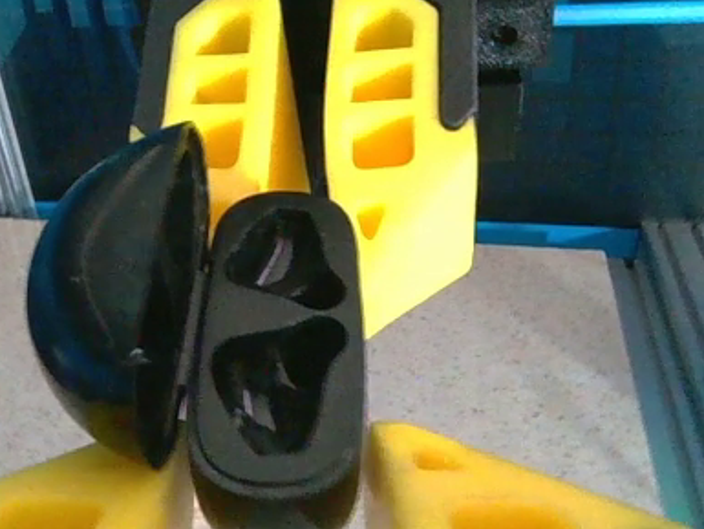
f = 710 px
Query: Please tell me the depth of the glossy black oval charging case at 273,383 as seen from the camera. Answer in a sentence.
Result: The scene depth at the glossy black oval charging case at 273,383 is 0.086 metres.
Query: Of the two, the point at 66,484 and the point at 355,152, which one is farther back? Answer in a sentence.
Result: Between the point at 66,484 and the point at 355,152, the one lying at greater depth is the point at 355,152.
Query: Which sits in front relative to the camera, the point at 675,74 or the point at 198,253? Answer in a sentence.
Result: Out of the point at 675,74 and the point at 198,253, closest to the camera is the point at 198,253.
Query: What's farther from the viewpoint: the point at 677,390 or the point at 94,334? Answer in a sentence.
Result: Seen from the camera, of the point at 677,390 and the point at 94,334 the further one is the point at 677,390.
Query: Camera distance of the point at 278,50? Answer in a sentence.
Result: Relative to the camera, the point at 278,50 sits at a depth of 0.127 metres.
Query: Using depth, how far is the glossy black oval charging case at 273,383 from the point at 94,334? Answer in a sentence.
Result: Going straight from the glossy black oval charging case at 273,383 to the point at 94,334 covers 0.027 metres.
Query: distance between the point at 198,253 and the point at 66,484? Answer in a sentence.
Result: Going straight from the point at 198,253 to the point at 66,484 covers 0.033 metres.
